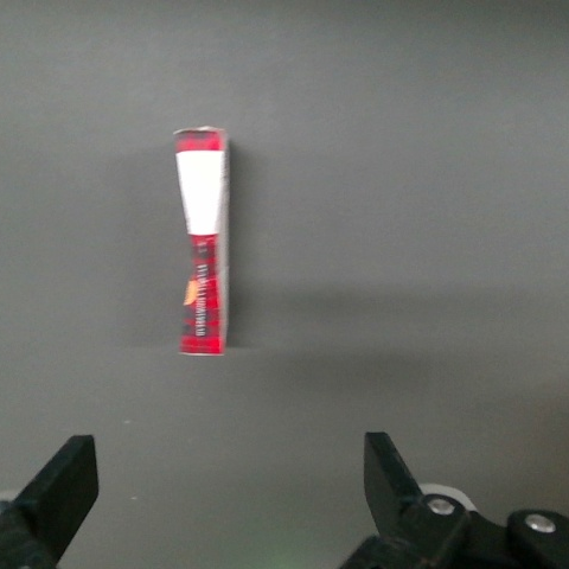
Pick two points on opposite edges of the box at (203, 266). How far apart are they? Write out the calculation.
Real size ≈ 21.0 cm
Opposite edges: (200, 128), (206, 355)
Size in pixels = √((206 - 200)² + (355 - 128)²) = 227 px
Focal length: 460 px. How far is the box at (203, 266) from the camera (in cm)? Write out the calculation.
Distance = focal length × real size / size in pixels = 460 × 21.0 / 227 = 42.6 cm
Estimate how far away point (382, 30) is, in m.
0.472
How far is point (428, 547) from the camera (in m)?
0.090
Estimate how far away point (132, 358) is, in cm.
56.1
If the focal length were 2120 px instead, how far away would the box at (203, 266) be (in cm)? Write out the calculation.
Distance = focal length × real size / size in pixels = 2120 × 21.0 / 227 = 196.1 cm
